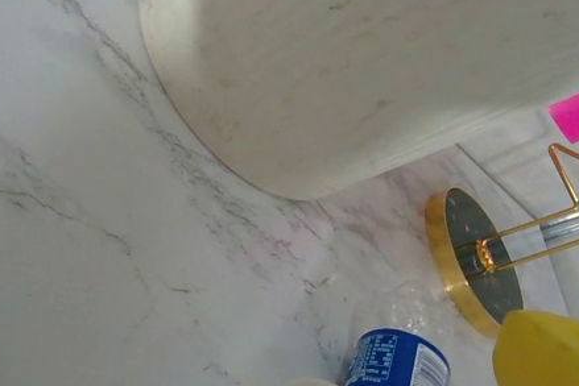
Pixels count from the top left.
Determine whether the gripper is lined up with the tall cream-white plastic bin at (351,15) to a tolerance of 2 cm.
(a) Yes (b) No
b

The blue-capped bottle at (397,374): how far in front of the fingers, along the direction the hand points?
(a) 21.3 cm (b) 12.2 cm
b

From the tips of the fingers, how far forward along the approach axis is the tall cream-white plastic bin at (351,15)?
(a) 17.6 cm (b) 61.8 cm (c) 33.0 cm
a

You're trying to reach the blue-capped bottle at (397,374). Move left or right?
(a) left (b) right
b

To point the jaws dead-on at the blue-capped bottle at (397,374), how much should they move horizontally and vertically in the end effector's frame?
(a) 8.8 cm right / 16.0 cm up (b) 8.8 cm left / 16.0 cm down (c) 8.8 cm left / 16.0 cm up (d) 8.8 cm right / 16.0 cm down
d

